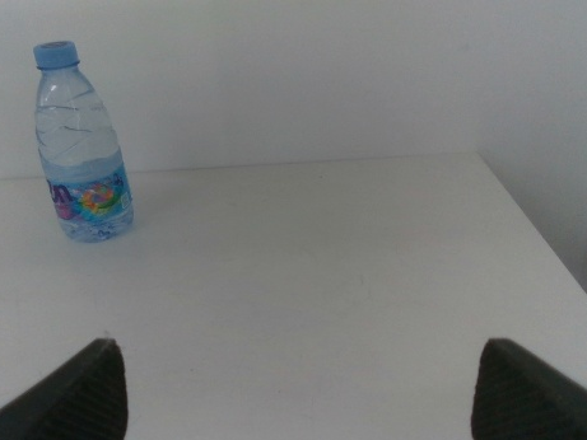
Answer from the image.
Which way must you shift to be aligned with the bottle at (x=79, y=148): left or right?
Left.
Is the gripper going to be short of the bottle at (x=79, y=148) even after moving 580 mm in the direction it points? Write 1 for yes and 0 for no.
0
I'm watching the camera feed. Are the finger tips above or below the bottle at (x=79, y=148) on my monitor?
Below.
